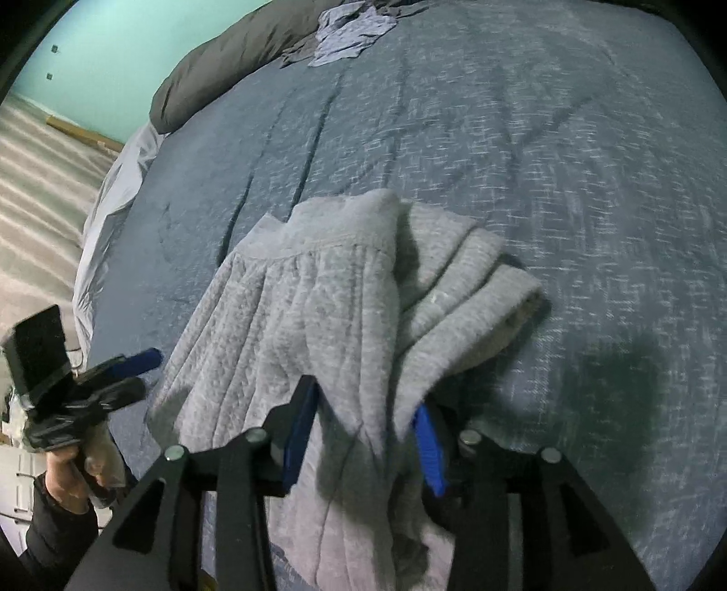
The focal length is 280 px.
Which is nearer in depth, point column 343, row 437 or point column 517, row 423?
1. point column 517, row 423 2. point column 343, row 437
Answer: 2
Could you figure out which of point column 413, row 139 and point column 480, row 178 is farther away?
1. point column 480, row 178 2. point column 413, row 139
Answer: 2
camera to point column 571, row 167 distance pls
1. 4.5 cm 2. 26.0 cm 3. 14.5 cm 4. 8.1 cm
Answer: 3
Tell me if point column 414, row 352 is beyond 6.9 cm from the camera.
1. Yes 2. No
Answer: 1
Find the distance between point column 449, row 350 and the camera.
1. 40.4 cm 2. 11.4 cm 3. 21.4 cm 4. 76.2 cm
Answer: 2
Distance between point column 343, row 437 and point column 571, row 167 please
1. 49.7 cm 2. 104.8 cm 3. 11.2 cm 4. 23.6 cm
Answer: 4
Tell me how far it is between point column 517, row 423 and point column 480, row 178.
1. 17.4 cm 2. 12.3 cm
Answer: 1
